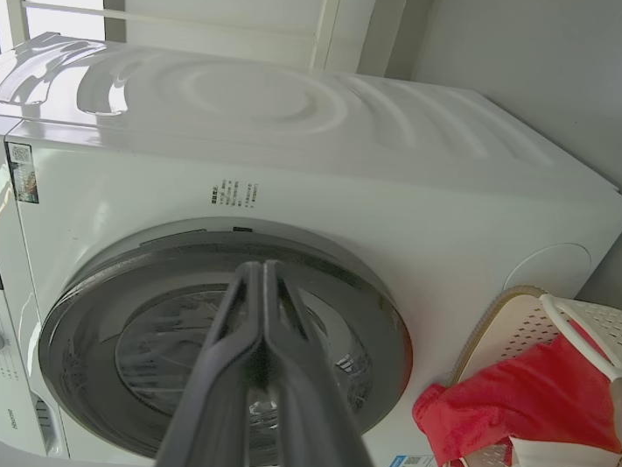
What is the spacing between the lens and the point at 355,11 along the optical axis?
1.327 m

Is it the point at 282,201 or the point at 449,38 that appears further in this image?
the point at 449,38

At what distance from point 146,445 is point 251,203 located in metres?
0.437

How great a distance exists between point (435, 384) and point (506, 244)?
0.233 meters

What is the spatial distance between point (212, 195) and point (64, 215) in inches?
6.46

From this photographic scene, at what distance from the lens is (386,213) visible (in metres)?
0.480

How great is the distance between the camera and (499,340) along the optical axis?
581 millimetres

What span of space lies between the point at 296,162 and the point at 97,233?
233 millimetres

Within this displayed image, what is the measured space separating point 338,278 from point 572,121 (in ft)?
1.647

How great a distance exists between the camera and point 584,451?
0.485 metres

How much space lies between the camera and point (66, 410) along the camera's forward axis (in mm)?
550

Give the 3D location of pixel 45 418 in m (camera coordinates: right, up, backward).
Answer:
(-0.408, -0.286, -0.601)

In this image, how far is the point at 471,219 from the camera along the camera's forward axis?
498 mm

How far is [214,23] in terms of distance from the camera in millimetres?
1280

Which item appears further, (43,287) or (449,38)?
(449,38)

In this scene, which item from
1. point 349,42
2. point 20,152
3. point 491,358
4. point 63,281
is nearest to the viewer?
point 20,152

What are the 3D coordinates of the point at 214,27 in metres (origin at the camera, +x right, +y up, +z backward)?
(-0.296, 0.628, -1.285)

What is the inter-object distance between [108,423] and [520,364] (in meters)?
0.568

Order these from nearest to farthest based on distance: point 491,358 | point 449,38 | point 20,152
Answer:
1. point 20,152
2. point 491,358
3. point 449,38

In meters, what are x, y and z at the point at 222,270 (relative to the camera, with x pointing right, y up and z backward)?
(-0.095, -0.039, -0.445)

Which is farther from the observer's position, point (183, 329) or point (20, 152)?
point (183, 329)

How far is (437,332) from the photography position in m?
0.577

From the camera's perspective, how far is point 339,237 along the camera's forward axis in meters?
0.486
